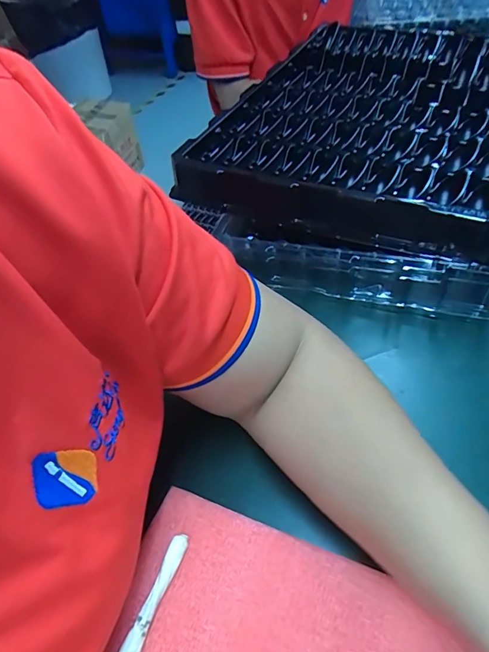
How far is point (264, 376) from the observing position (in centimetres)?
28.4

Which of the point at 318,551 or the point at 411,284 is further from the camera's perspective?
the point at 411,284

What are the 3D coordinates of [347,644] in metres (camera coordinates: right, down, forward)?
(0.057, 0.175, 0.219)

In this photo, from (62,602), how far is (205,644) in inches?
4.03

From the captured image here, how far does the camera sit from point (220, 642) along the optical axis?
227 mm

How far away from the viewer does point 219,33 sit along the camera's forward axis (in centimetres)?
79.7

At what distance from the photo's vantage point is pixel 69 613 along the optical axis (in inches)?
6.72

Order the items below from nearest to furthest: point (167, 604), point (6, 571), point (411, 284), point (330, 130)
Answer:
point (6, 571) → point (167, 604) → point (411, 284) → point (330, 130)

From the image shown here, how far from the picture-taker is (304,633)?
0.739 ft

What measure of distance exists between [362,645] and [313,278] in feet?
0.944

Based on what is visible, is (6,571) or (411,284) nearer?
(6,571)

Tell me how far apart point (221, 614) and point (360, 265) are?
0.962 feet

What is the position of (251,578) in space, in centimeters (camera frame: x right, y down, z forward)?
(0.4, 15.4, 24.7)

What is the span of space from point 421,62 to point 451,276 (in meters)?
0.458

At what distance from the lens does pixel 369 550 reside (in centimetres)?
23.5

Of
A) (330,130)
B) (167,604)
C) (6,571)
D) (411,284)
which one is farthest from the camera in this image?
(330,130)

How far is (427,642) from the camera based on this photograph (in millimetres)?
215

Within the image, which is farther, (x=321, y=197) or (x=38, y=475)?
(x=321, y=197)

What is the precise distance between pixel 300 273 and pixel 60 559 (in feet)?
1.008

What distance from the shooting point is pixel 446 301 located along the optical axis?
1.221 feet

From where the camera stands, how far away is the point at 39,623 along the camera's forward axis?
163 mm

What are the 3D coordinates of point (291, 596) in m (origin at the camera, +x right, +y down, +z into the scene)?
(0.028, 0.160, 0.239)

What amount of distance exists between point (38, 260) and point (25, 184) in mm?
29
